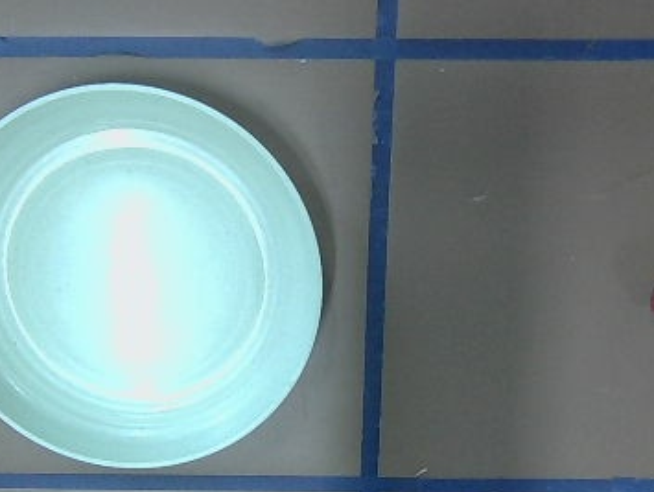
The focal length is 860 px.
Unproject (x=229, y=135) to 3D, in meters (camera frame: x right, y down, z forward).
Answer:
(-0.047, -0.053, 0.418)

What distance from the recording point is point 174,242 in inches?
17.46

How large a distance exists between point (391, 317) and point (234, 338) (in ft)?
0.277

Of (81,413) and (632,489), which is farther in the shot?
(632,489)

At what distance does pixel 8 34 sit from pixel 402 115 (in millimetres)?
199

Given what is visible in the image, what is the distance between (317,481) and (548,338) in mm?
151

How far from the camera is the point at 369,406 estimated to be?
473 millimetres

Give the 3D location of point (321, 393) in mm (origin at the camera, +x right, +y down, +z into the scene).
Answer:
(-3, 81, 470)

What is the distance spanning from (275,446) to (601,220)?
213mm

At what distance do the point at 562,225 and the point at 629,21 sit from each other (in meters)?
0.104

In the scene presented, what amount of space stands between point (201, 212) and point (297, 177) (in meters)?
0.052

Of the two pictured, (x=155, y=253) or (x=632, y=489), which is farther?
(x=632, y=489)

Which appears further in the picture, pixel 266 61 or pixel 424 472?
pixel 424 472

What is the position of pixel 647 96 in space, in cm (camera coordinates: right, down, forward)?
(15.9, -7.4, 44.0)

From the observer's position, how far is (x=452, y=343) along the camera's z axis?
1.528 feet

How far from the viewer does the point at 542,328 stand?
465 mm

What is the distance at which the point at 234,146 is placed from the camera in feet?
1.385

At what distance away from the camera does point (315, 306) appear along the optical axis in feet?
1.428

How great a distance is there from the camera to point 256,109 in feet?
1.436

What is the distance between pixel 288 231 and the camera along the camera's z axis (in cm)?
43.3

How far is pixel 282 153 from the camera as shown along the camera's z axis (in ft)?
1.452
